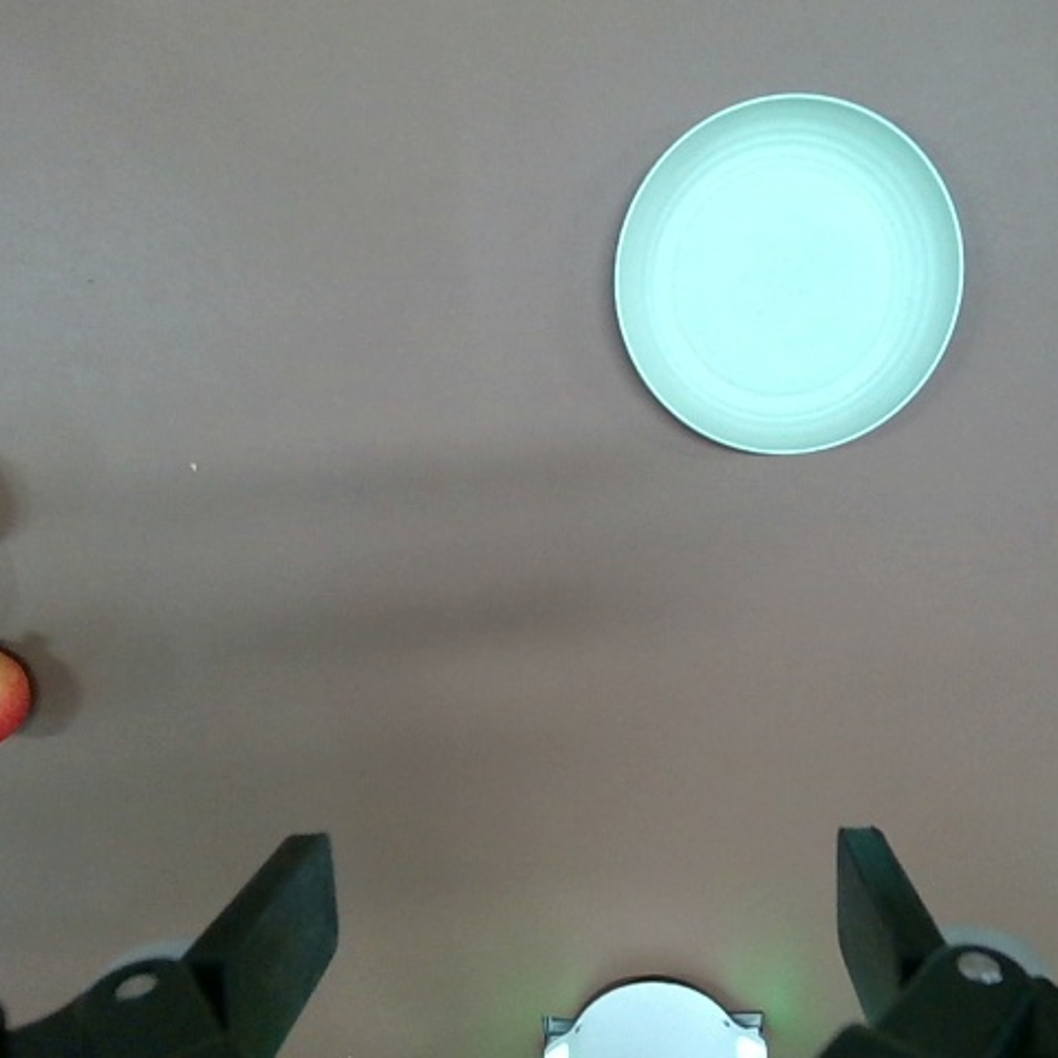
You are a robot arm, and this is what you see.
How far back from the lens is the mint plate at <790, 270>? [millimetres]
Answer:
Roughly 565 mm from the viewpoint.
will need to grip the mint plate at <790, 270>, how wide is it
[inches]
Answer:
It's about 8.9 in across.
